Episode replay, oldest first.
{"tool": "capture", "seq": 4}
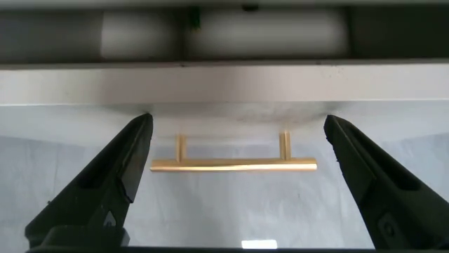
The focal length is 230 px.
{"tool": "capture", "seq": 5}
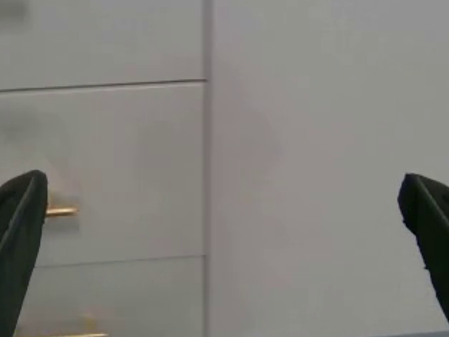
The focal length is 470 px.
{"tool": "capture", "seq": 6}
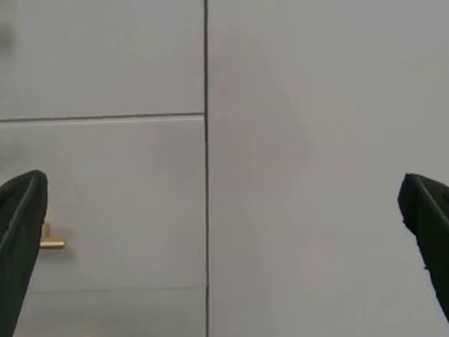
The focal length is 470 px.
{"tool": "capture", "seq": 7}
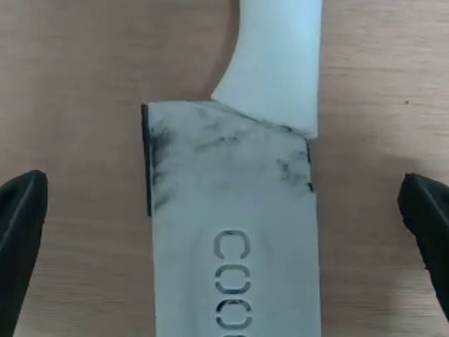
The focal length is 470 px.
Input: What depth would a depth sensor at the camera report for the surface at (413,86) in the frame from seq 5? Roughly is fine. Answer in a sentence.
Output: The estimated depth of the surface at (413,86) in the frame from seq 5 from the camera is 44 cm.
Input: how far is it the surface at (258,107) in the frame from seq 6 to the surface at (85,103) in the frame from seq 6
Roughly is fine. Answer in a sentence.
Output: The real-world distance between the surface at (258,107) in the frame from seq 6 and the surface at (85,103) in the frame from seq 6 is approximately 13 cm.
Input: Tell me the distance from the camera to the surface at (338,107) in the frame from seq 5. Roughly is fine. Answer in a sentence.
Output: The estimated depth of the surface at (338,107) in the frame from seq 5 from the camera is 44 cm.
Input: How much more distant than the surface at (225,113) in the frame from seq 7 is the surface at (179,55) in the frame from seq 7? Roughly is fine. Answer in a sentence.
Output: The front-to-back separation from the surface at (225,113) in the frame from seq 7 back to the surface at (179,55) in the frame from seq 7 is 3 cm.
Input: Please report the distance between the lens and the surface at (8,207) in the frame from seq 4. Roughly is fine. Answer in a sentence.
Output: The z-distance from the camera to the surface at (8,207) in the frame from seq 4 is 67 cm.
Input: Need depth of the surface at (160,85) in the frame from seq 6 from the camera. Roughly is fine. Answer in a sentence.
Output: The z-distance from the camera to the surface at (160,85) in the frame from seq 6 is 35 cm.
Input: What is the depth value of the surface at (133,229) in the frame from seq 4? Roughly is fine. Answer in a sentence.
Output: As far as I can tell, the surface at (133,229) in the frame from seq 4 is 62 cm from the camera.
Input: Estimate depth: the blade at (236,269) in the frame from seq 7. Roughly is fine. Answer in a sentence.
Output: The camera is separated from the blade at (236,269) in the frame from seq 7 by 12 cm.
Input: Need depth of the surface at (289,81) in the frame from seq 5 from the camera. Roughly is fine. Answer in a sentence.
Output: Relative to the camera, the surface at (289,81) in the frame from seq 5 sits at a depth of 42 cm.
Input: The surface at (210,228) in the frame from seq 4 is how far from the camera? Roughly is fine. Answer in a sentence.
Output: The surface at (210,228) in the frame from seq 4 appears at a camera distance of 62 cm.
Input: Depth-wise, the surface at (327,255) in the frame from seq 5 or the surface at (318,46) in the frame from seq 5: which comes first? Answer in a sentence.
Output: Of the surface at (327,255) in the frame from seq 5 and the surface at (318,46) in the frame from seq 5, nearest the camera position is the surface at (318,46) in the frame from seq 5.
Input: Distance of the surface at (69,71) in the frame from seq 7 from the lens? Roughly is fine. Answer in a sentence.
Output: Seen from the camera, the surface at (69,71) in the frame from seq 7 lies at a depth of 15 cm.
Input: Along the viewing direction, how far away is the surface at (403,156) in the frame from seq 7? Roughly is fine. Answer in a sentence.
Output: The depth of the surface at (403,156) in the frame from seq 7 is 15 cm.
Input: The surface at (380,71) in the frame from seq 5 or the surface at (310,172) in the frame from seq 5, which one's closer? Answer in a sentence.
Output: Comparing the surface at (310,172) in the frame from seq 5 with the surface at (380,71) in the frame from seq 5, the nearer to the camera is the surface at (380,71) in the frame from seq 5.
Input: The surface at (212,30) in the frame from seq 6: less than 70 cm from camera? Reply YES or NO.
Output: YES
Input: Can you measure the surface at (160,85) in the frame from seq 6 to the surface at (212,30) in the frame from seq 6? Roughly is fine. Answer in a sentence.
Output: Taking depth into account, the surface at (160,85) in the frame from seq 6 and the surface at (212,30) in the frame from seq 6 are 6 cm apart.
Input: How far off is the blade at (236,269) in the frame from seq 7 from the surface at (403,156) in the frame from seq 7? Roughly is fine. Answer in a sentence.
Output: The distance of the surface at (403,156) in the frame from seq 7 from the blade at (236,269) in the frame from seq 7 is about 7 cm.
